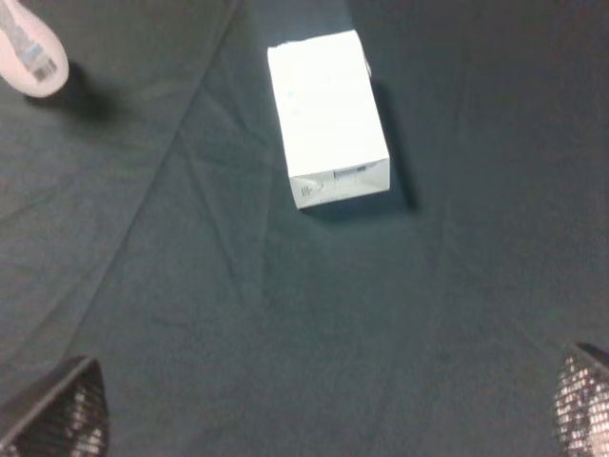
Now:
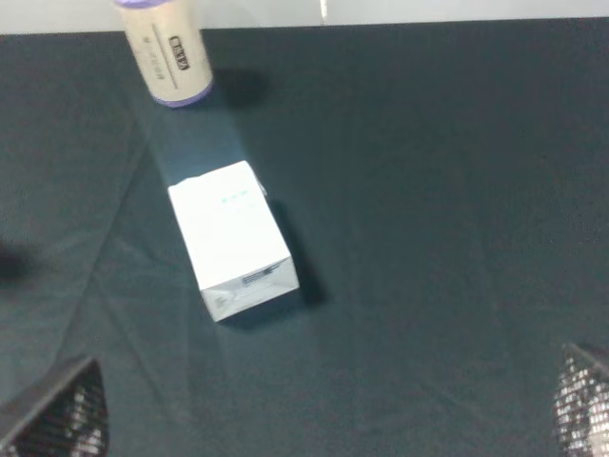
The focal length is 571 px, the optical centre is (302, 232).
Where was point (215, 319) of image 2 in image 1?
[297, 206]
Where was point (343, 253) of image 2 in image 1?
[445, 160]
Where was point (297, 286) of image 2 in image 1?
[387, 187]
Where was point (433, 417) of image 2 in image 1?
[508, 355]
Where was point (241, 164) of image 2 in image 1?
[350, 34]
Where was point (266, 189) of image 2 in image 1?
[372, 68]
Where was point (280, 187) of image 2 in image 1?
[389, 68]
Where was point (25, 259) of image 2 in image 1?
[112, 100]
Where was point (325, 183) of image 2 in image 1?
[442, 72]
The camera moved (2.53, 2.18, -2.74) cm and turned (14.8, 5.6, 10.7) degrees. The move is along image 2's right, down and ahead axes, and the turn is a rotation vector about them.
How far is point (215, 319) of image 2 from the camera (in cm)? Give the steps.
Same point in image 1: (297, 206)
Lens distortion: small
Without the rotation = (297, 206) rotated by (-14.8, -5.6, -10.7) degrees = (249, 362)
Shift in y = 362 - 319 = 43 px
Pixels from centre = 362 - 232 = 130 px
Depth = (focal length * move down - pixels from centre * move ahead) / shift = (571 * 2.18 - 130 * (-2.74)) / 43 = (1244.78 - (-356.2)) / 43 = 1600.98 / 43 = 37.2 cm
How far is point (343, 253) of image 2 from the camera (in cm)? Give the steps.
Same point in image 1: (445, 160)
Lens distortion: small
Without the rotation = (445, 160) rotated by (-14.8, -5.6, -10.7) degrees = (385, 288)
Shift in x = 385 - 343 = 42 px
Pixels from centre = 385 - 302 = 83 px
Depth = (focal length * move right - pixels from centre * move ahead) / shift = (571 * 2.53 - 83 * (-2.74)) / 42 = (1444.63 - (-227.42)) / 42 = 1672.05 / 42 = 39.8 cm
